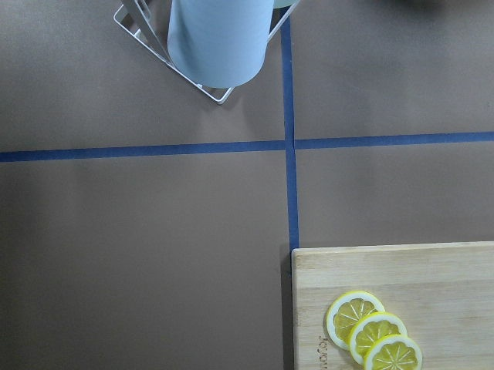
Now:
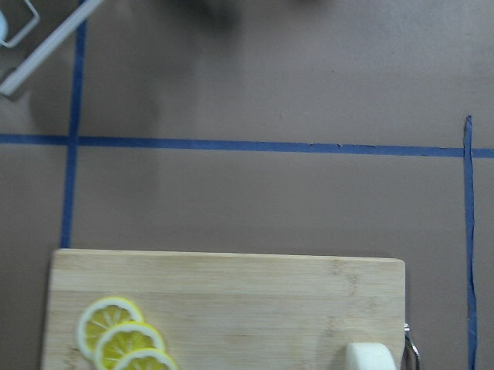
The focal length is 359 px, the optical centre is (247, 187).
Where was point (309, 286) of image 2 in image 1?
out of view
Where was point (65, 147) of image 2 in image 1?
[283, 151]
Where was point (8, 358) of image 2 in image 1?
[257, 352]
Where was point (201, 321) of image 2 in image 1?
[436, 307]
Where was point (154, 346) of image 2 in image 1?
[400, 332]
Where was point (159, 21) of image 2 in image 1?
[361, 14]
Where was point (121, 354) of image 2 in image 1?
[372, 342]
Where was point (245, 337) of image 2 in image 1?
[476, 318]
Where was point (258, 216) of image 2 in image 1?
[474, 204]
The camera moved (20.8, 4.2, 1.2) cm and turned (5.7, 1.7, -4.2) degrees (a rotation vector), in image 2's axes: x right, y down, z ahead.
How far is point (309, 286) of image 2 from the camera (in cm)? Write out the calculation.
In image 1: out of view, so can't triangulate
Depth by eye ≈ 34.0 cm
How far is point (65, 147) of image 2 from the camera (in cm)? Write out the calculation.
In image 1: (283, 151)
Lens distortion: small
With the camera's turn undone = (283, 151) rotated by (-5.7, -1.7, 4.2) degrees = (273, 189)
Parallax in x = 273 − 65 = 208 px
Pixels from centre = 273 − 247 = 26 px
Depth = (focal length × move right − pixels from centre × move ahead) ÷ parallax = (359 × 20.8 − 26 × 1.2) ÷ 208 = (7467.2 − 31.2) ÷ 208 = 7436 ÷ 208 = 35.8 cm
